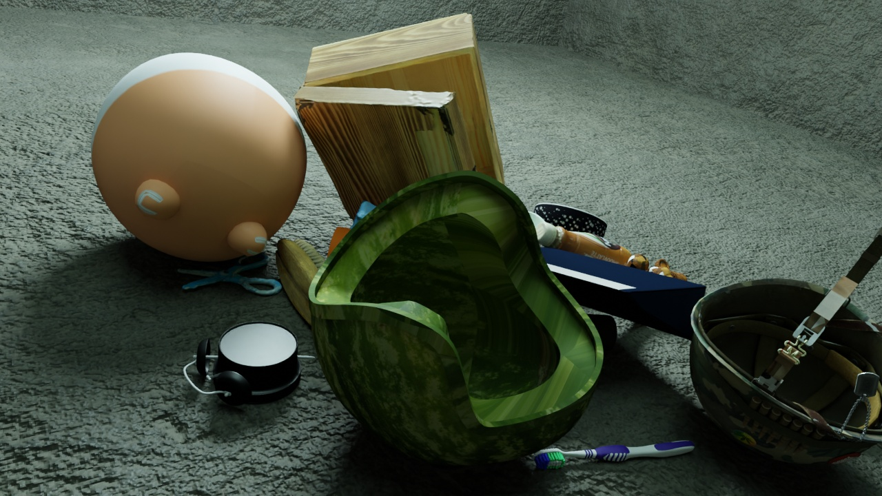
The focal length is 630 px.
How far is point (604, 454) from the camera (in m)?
0.630
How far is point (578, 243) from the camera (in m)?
0.921
